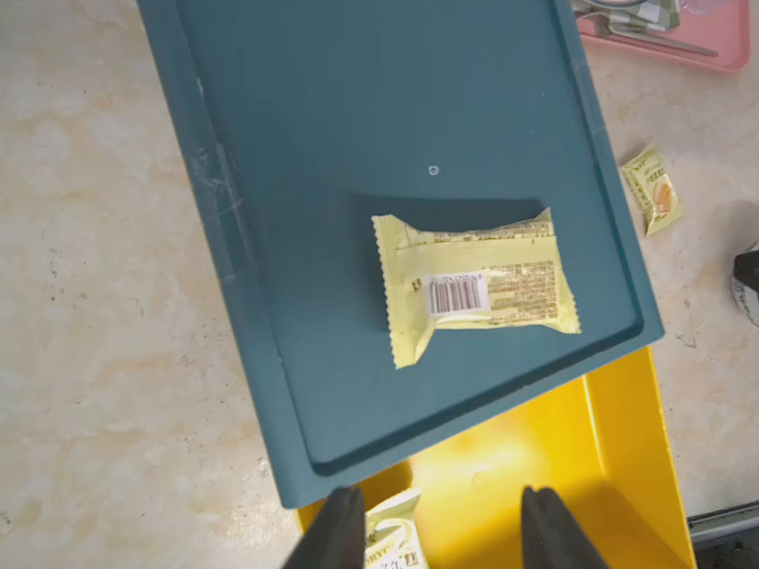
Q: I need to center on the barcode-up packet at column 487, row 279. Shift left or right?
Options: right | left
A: right
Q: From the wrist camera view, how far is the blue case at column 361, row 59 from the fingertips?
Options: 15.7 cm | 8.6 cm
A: 15.7 cm
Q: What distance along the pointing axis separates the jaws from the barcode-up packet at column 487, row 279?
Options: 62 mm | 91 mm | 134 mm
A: 91 mm
